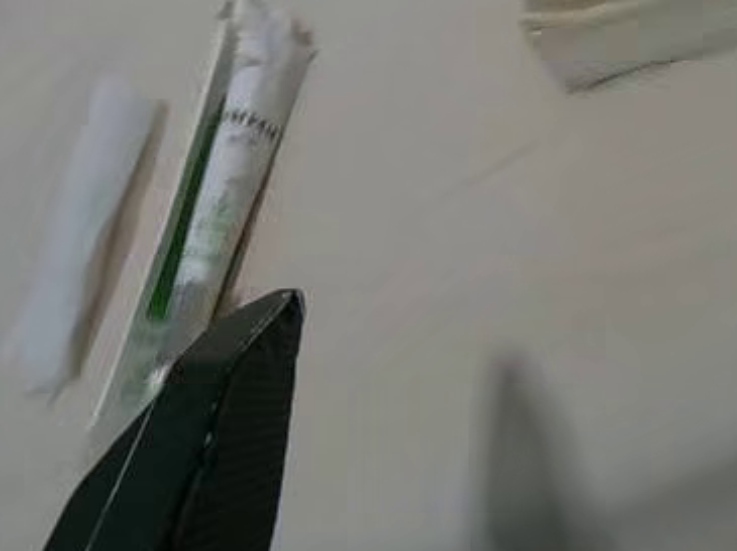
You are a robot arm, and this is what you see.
(1) From where this photo was taken, how far away is the wrapper at 83,233? I need it in centimeters.
Solution: Roughly 28.8 centimeters from the viewpoint.
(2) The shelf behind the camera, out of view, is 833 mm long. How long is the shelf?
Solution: 833 mm
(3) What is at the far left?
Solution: a long white paper-like strip
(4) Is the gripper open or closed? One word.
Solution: Open
(5) For point 663,51 and the packet at 217,208, which is farther from the camera?
Solution: The packet at 217,208 is deeper.
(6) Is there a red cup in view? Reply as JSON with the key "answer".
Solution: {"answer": "no"}
